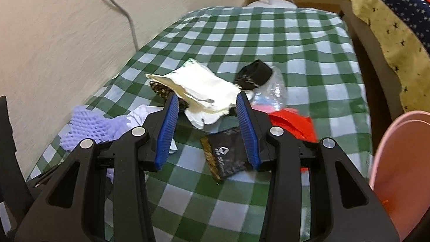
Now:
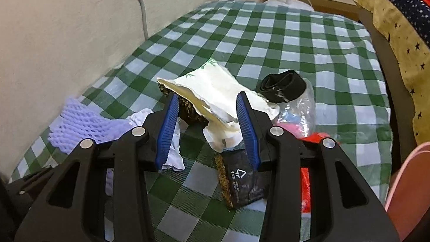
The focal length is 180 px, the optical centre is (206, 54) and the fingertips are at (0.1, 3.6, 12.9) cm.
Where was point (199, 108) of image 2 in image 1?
[180, 94]
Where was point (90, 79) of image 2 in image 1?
[91, 90]
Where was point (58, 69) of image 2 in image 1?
[62, 82]
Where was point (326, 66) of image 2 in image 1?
[297, 55]
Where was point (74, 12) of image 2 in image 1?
[71, 32]
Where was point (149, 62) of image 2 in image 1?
[141, 70]
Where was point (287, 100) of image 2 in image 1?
[257, 85]
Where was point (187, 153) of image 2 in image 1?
[179, 139]
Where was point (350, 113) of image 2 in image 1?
[322, 92]
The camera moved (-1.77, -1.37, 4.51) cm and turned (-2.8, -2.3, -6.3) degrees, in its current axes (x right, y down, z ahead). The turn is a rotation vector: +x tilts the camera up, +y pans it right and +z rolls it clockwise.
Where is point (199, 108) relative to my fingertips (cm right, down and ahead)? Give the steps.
In image 1: (180, 94)
Lens distortion: small
Without the rotation = (180, 94) rotated by (2.8, 2.3, 6.3) degrees = (184, 82)
Disparity in y = 82 - 108 = -26 px
Pixels from centre = 82 - 54 = 28 px
Depth = (focal length * move down - pixels from centre * move ahead) / disparity = (180 * (-1.37) - 28 * 4.51) / (-26) = (-246.6 - 126.28) / (-26) = -372.88 / (-26) = 14.3 cm
Right of the camera = (x - centre x) * depth / focal length = (199 - 206) * 14.3 / 180 = -0.6 cm
Down from the camera = (y - centre y) * depth / focal length = (108 - 54) * 14.3 / 180 = 4.3 cm
Offset = (right, down, depth) - fingertips = (-0.6, 4.3, 14.3) - (0.1, 3.6, 12.9) = (-0.7, 0.7, 1.4) cm
Between the fingers? maybe
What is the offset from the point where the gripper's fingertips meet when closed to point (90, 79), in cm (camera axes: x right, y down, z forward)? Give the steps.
In image 1: (91, 90)
Lens distortion: noticeable, but triangulation still works here
Without the rotation = (91, 90) rotated by (2.8, 2.3, 6.3) degrees = (99, 68)
Disparity in y = 68 - 79 = -11 px
Pixels from centre = 68 - 54 = 14 px
Depth = (focal length * move down - pixels from centre * move ahead) / disparity = (180 * (-1.37) - 14 * 4.51) / (-11) = (-246.6 - 63.14) / (-11) = -309.74 / (-11) = 28.2 cm
Right of the camera: about -21.6 cm
Down from the camera: about 4.7 cm
Offset = (right, down, depth) - fingertips = (-21.6, 4.7, 28.2) - (0.1, 3.6, 12.9) = (-21.7, 1.1, 15.3) cm
Between the fingers? no
